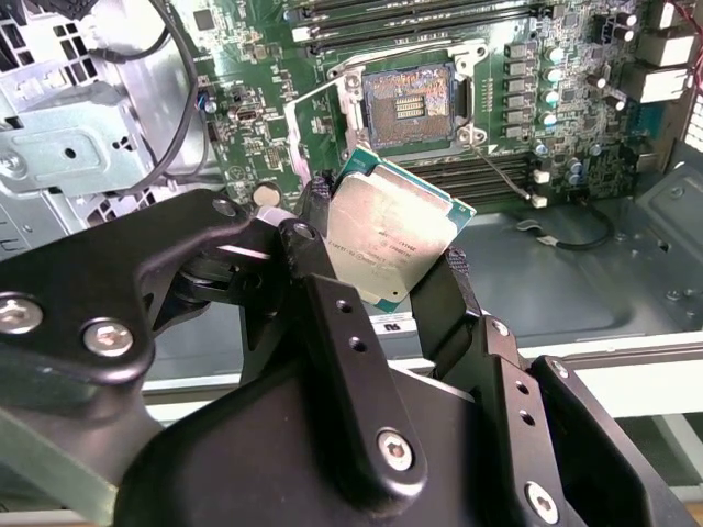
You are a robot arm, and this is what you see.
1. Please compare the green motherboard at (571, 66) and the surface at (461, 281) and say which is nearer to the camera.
the surface at (461, 281)
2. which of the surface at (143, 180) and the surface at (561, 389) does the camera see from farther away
the surface at (143, 180)
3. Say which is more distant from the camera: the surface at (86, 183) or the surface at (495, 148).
the surface at (495, 148)
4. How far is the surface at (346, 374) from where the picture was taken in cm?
7.2cm
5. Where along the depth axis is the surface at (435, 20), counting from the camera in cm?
26.2cm
